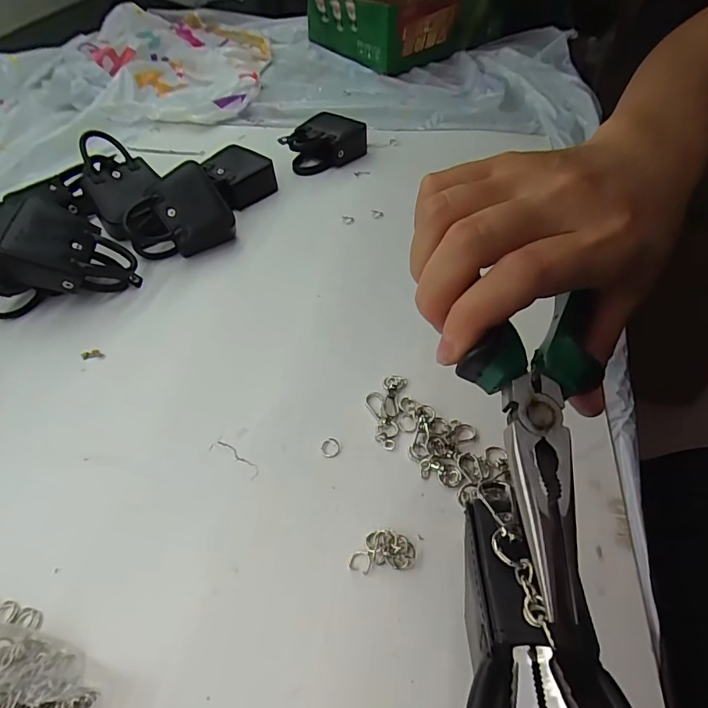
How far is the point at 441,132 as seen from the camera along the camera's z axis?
2.010 feet

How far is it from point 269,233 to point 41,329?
0.226m

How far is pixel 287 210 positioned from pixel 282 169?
84 millimetres

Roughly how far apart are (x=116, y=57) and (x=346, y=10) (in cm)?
39.2

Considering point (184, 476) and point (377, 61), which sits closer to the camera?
point (184, 476)

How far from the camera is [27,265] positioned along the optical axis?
0.363m

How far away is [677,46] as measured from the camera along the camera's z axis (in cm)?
27.1

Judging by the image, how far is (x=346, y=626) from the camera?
24.3 cm

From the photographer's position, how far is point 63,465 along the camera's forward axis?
12.41 inches

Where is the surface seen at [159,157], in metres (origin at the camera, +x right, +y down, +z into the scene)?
(-0.263, -0.265, 0.614)

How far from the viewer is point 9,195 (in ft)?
1.626

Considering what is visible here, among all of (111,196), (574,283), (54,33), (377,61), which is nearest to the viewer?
(574,283)

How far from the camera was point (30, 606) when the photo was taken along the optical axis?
25.4 centimetres

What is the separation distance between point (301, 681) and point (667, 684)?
17.9cm

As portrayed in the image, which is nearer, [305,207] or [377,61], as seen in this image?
[305,207]

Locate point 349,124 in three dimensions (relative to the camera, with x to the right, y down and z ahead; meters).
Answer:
(-0.005, -0.283, 0.559)

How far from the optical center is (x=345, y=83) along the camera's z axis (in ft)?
2.458

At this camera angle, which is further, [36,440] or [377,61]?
[377,61]

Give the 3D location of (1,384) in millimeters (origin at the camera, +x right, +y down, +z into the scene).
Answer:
(-284, 25, 365)

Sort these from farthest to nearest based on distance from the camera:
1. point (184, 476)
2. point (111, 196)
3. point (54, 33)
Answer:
point (54, 33)
point (111, 196)
point (184, 476)

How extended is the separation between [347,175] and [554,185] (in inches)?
16.50

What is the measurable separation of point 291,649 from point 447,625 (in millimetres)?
83

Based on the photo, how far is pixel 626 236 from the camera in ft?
0.522
